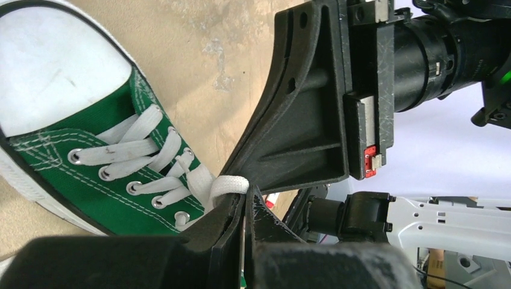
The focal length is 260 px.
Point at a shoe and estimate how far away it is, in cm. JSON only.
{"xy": [98, 159], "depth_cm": 13.5}
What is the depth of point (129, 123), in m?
0.15
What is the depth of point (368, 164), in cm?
14.7
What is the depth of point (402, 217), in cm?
37.5
